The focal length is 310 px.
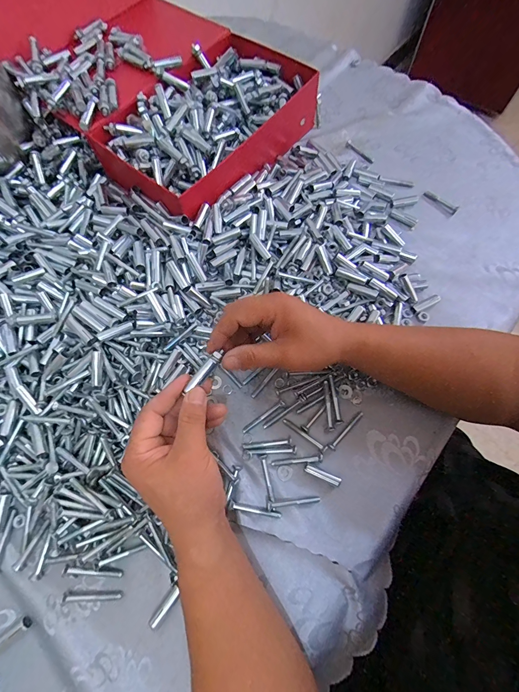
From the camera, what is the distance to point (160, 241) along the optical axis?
1.312 feet

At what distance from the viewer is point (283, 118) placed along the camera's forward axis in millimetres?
462

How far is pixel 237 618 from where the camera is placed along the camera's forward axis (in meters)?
0.238

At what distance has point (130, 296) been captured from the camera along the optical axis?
0.376 meters

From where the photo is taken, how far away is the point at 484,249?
43.0 centimetres

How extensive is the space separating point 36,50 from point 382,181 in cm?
53.7

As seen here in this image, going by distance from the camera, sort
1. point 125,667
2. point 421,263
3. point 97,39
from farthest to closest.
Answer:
point 97,39 → point 421,263 → point 125,667

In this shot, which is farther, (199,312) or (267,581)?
(199,312)

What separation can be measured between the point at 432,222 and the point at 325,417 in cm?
33.4

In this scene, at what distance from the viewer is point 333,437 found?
13.70 inches

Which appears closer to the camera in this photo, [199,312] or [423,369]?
[423,369]

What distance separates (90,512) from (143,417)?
0.132m

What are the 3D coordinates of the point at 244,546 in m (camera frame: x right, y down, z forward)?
(-0.016, 0.205, 0.316)

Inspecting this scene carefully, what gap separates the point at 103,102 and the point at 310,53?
42.2 centimetres

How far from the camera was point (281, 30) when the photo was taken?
1.991 feet

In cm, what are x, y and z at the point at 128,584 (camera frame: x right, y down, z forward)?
(-13.0, 23.7, 30.7)

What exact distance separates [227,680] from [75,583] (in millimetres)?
178

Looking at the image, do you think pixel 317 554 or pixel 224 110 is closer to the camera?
pixel 317 554

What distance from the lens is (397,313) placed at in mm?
395

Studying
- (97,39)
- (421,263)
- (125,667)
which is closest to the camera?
(125,667)

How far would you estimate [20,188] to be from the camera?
451 mm

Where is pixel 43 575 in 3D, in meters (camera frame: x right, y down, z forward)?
(-0.215, 0.229, 0.307)

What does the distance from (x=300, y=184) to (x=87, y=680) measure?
594mm
